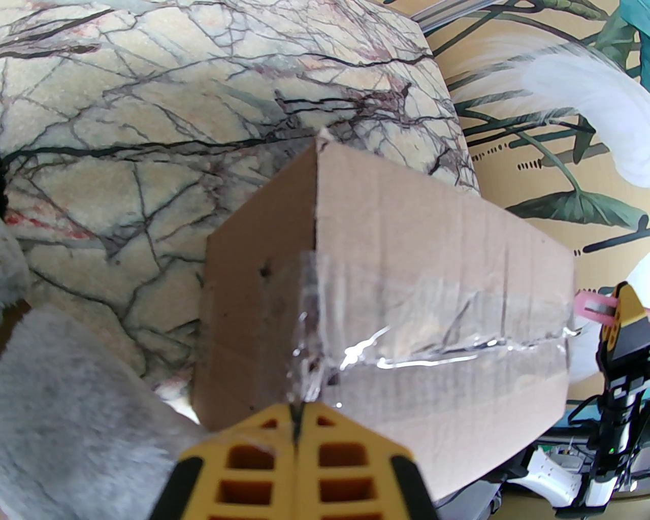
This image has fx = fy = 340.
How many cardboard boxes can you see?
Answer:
Just one
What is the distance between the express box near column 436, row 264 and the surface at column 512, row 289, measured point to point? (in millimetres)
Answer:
roughly 66 mm
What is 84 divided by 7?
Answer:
84 divided by 7 is 12.
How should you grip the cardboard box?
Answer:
Firmly but gently, without crushing its sides
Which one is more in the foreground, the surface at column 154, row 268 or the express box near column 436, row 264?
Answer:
The express box near column 436, row 264, it seems.
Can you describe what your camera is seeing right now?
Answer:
A brown cardboard box wrapped with clear tape is right in front of my yellow and black gripper, beside a cream stone-patterned surface with dark veins. Grey fluffy material is at the lower left, and part of another robot arm is at the right. Behind them is a tan backdrop with a leafy pattern and something white and feathery.
